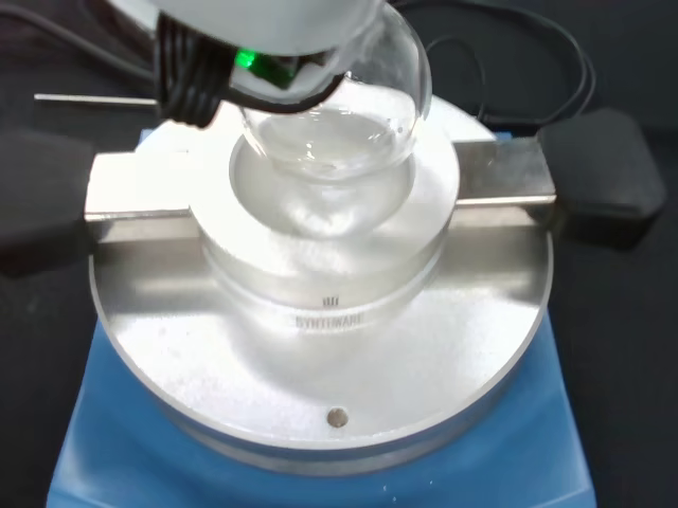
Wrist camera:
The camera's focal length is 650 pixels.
What's the depth to the flat metal bar at pixel (497, 179)?
(A) 0.36 meters
(B) 0.19 meters
(B)

Using depth, how far is the spot at pixel (66, 219) from the flat metal bar at pixel (497, 179)?
(A) 0.12 meters
(B) 0.21 meters
(C) 0.63 meters
(D) 0.37 meters
(A)

Is the spot at pixel (66, 219) further away from the camera than the spot at pixel (56, 30)?
(A) No
(B) Yes
(A)

Where along the depth axis is the spot at pixel (149, 484), counting from the camera?
(A) 0.20 meters
(B) 0.11 meters
(A)

